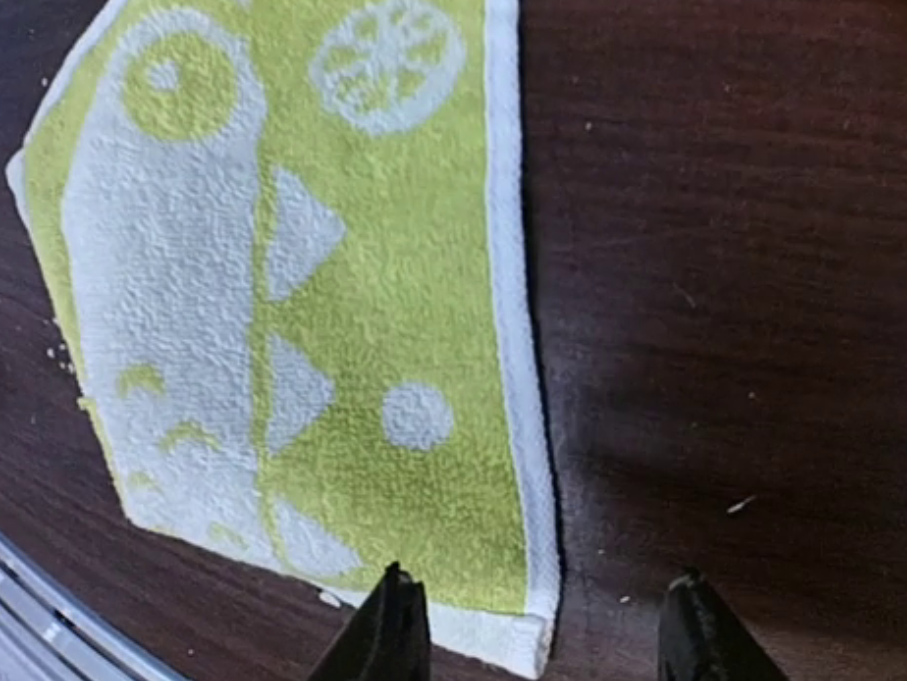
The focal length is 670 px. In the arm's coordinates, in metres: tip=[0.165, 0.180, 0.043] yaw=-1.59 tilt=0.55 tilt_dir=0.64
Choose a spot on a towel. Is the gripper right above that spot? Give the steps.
Towel: pixel (266, 175)
Spot straight below the gripper: (601, 520)
Gap right in the picture ≈ -0.064 m
Gap up in the picture ≈ 0.070 m
Picture right, in the arm's axes = (cos(yaw), sin(yaw)) = (cos(-1.59), sin(-1.59)) = (-0.019, -1.000)
Picture up, in the arm's axes = (-sin(yaw), cos(yaw)) = (1.000, -0.019)
Move = gap right · picture right + gap up · picture up = -0.064 · (-0.019, -1.000) + 0.070 · (1.000, -0.019) = (0.071, 0.063) m
Goal = tip + move = (0.165, 0.180) + (0.071, 0.063) = (0.236, 0.243) m
Distance to move = √(0.071² + 0.063²) = 0.095 m
Lined up (within 0.02 m)? 0.095 ≥ 0.02, so no
